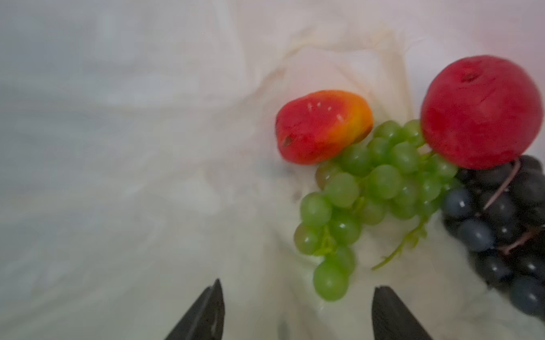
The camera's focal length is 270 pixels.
Between the point at (86, 260) and the red apple at (481, 112), the object deeper in the scene is the point at (86, 260).
Relative to the camera, the point at (256, 339) sits at a depth of 0.15m.
Relative to the camera, the red-yellow mango at (321, 125) sits at a depth of 0.16m.
The distance between the lens and the point at (182, 17) is 0.25m.
Going straight from the red apple at (481, 112) to the red-yellow mango at (321, 125) covers 0.08m.
